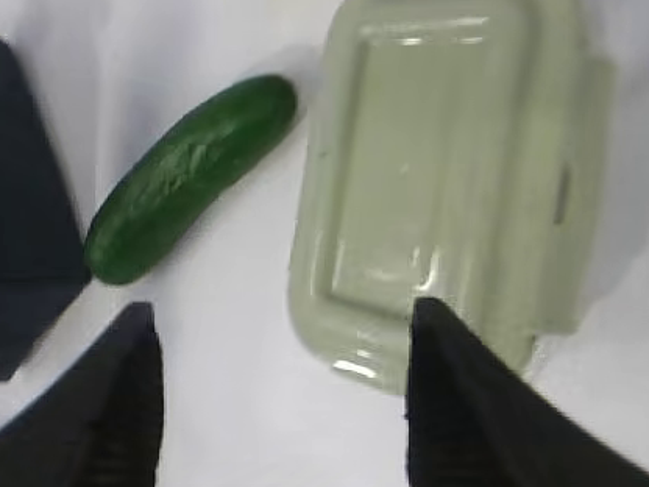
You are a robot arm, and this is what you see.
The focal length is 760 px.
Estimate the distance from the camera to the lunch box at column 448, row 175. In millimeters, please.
approximately 242 mm
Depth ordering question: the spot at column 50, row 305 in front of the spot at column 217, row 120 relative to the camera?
no
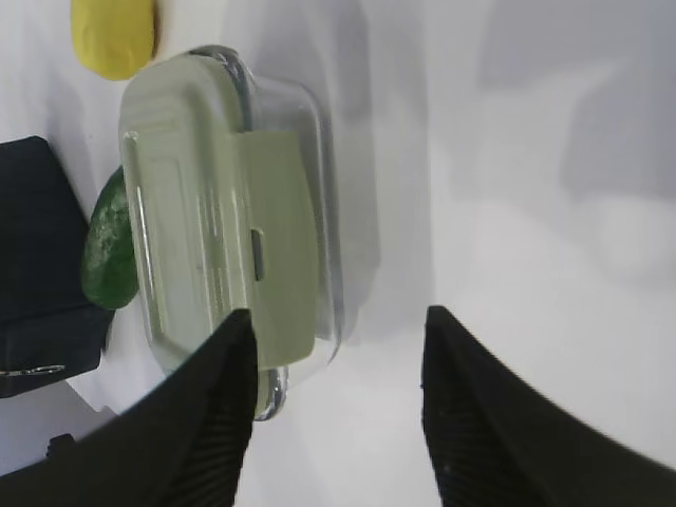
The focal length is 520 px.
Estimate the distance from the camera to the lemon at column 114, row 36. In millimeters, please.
approximately 298 mm
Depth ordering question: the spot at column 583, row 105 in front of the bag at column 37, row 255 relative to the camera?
yes
